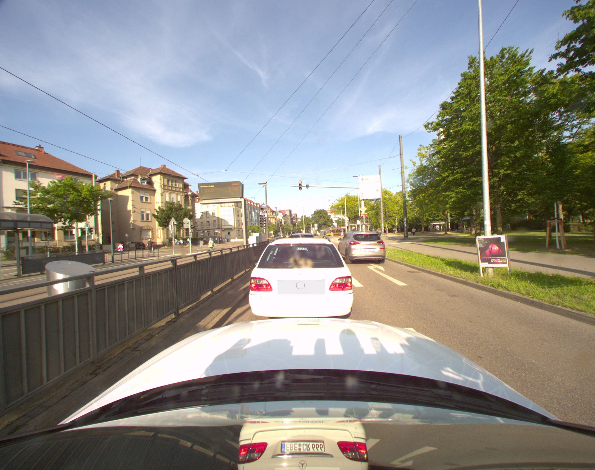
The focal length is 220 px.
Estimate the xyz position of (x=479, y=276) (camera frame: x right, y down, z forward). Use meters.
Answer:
(5.18, 1.24, 6.48)

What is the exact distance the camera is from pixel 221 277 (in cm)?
566

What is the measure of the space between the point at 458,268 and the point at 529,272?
1809 millimetres

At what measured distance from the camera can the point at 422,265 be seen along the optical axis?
9269mm

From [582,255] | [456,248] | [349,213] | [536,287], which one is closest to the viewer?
[536,287]

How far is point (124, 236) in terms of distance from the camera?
44908mm

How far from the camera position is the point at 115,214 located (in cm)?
4568

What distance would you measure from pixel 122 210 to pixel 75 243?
12.1 meters

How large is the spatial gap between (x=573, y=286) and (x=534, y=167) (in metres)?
11.7

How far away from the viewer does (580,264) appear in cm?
690

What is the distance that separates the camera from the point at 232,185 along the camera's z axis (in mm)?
8566

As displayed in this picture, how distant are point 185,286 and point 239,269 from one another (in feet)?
10.7

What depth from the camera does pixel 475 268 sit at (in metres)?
7.40

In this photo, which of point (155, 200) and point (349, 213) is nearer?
point (155, 200)

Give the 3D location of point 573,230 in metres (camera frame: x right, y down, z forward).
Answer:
(36.28, -0.44, 29.70)

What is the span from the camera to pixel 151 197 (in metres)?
47.5

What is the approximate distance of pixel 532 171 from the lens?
13578 millimetres

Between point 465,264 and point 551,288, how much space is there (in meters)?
3.52

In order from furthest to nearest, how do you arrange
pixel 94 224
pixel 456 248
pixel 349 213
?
pixel 349 213
pixel 94 224
pixel 456 248

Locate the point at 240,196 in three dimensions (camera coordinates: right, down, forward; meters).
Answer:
(-2.39, -1.45, 8.66)

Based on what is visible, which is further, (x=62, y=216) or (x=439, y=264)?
(x=62, y=216)

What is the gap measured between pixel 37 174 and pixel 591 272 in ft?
179

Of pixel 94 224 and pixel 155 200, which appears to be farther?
pixel 155 200
